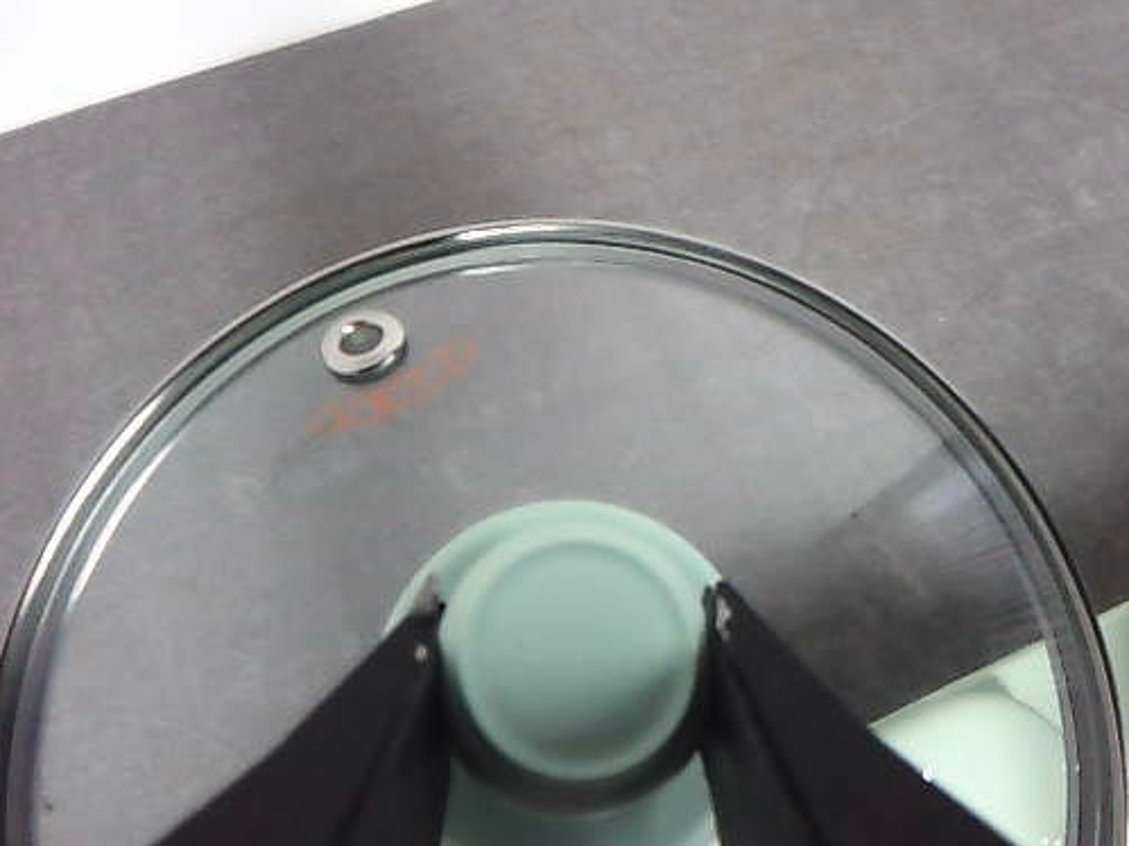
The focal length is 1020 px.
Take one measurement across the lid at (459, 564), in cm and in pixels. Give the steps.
Physical span ≈ 15.4 cm
Endpoints: (39, 564), (1066, 564)
Span in pixels = 1066 − 39 = 1027 px
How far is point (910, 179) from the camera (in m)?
0.46
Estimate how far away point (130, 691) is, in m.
0.16
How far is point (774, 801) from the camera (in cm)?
8.6
